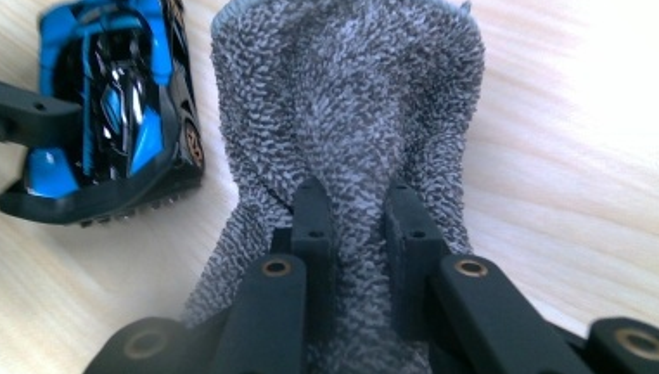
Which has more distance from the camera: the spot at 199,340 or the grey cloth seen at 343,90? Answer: grey cloth seen at 343,90
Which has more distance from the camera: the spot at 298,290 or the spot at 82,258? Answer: spot at 82,258
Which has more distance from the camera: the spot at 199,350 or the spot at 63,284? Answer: spot at 63,284
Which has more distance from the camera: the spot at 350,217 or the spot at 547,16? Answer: spot at 547,16
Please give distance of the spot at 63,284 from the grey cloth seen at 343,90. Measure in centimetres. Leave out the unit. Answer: 13.8
